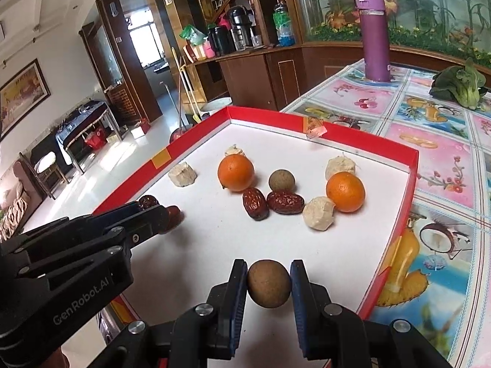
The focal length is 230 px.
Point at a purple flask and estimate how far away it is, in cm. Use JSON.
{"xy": [377, 70], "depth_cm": 40.3}
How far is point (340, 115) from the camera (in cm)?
31.6
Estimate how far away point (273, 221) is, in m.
0.187
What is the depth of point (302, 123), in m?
0.255
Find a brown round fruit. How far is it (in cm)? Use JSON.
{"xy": [267, 281], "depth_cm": 10.8}
